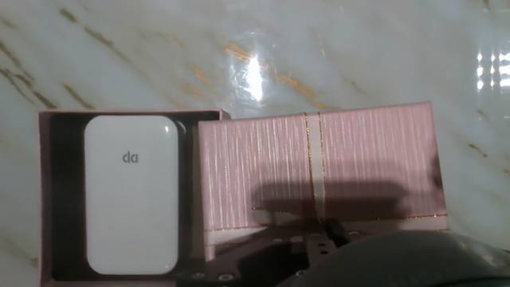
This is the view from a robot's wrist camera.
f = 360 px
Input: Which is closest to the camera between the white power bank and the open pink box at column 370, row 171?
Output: open pink box
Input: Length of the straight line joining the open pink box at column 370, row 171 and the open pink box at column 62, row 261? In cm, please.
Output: 27.2
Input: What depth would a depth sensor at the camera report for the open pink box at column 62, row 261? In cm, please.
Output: 30.6
